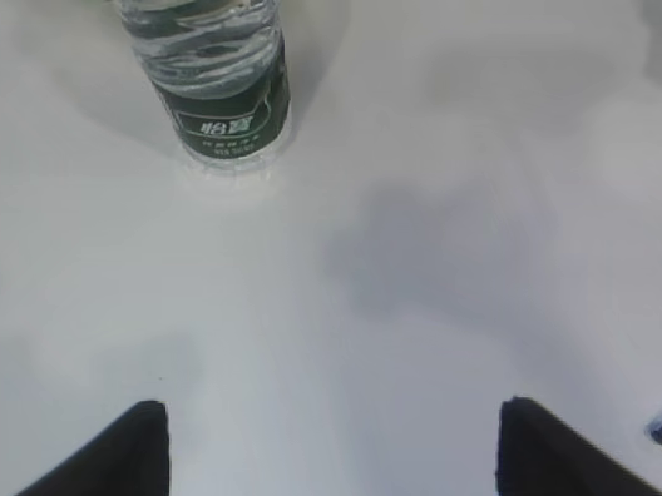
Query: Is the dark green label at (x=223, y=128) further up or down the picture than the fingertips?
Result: In the picture, the dark green label at (x=223, y=128) appears further up.
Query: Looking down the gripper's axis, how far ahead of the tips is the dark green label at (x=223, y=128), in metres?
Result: It's 0.179m.
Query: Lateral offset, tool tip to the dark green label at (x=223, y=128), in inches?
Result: Something like 1.9in to the left.
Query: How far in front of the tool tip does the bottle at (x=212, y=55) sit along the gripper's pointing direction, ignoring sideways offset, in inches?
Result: 5.7in forward.
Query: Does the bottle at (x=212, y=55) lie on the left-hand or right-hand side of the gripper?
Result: Left, judging by the image.
